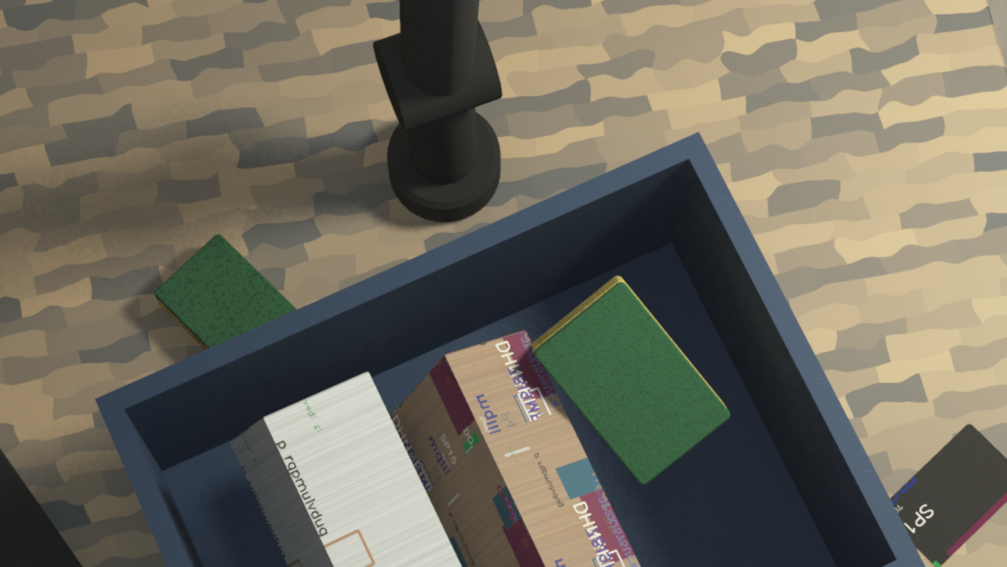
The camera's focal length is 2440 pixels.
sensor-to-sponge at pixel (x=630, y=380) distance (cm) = 146
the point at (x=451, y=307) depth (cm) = 156
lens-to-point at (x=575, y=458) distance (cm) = 146
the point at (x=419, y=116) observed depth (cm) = 148
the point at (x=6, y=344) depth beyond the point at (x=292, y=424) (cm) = 23
